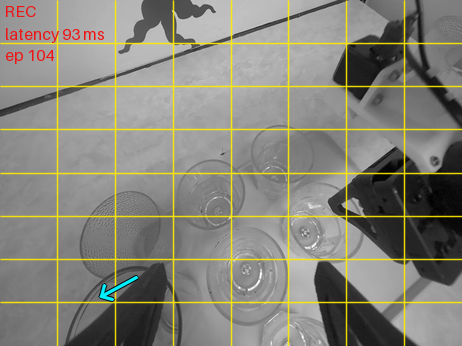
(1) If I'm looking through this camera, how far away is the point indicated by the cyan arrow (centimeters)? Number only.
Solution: 15.7
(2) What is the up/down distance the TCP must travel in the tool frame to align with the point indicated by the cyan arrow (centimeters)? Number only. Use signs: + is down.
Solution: 7.3
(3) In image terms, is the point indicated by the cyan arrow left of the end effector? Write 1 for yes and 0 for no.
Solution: 1
